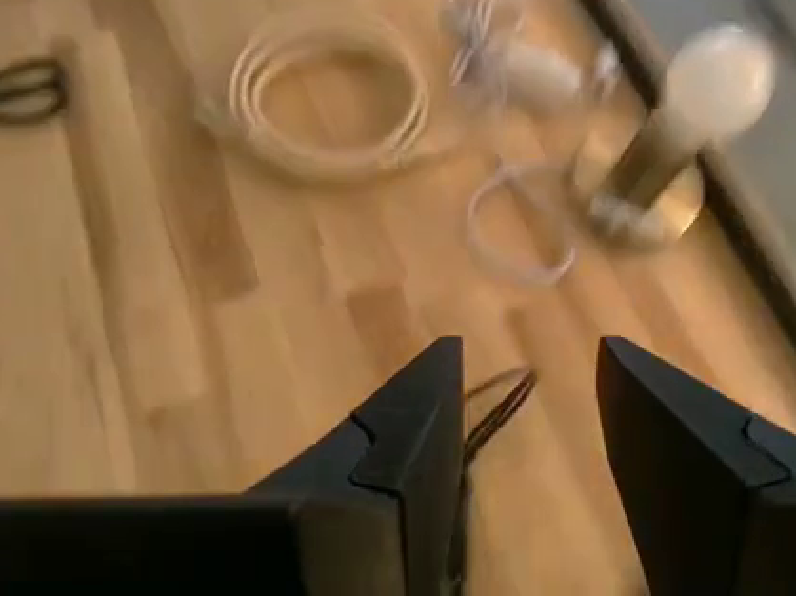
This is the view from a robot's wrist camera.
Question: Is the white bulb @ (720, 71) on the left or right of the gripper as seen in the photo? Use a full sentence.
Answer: To line up with the white bulb @ (720, 71), the gripper must shift right.

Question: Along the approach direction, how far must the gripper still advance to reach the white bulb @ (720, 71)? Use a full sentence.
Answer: In the gripper's forward direction, the gap from the tips to the white bulb @ (720, 71) measures 9.8 in.

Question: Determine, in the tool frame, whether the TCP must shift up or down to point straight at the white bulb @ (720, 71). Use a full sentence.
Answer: To aim directly at the white bulb @ (720, 71), the end effector must shift, in its own frame, up.

